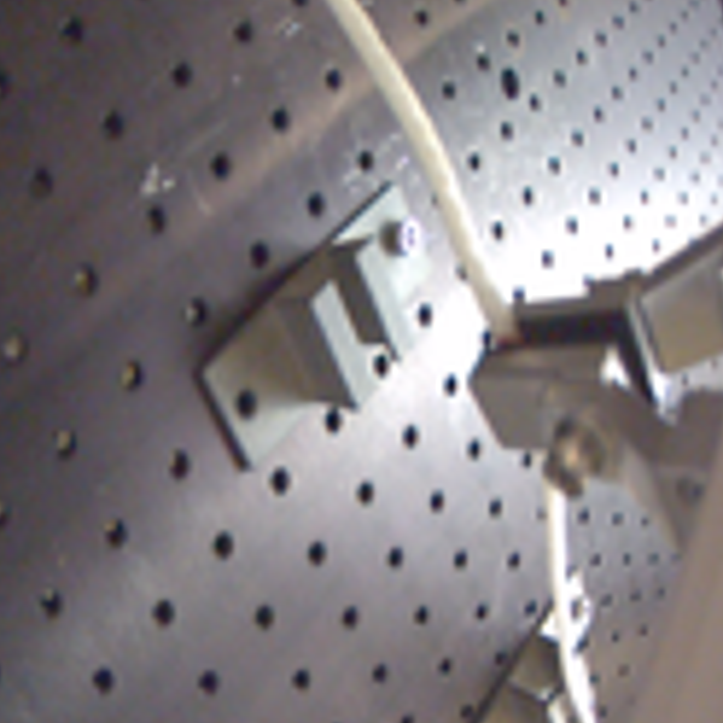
Query: Looking at this photo, what's the depth of the fixture at (323, 317), in centimetres? Leave out the unit.
Result: 17.1
Query: What's the depth of the point at (276, 253) in this frame, in centimetres? Leave out the unit.
Result: 19.4
Query: I'd like the distance from the camera to the point at (510, 282). Give it in centimetres. Leave out the unit.
Result: 25.8
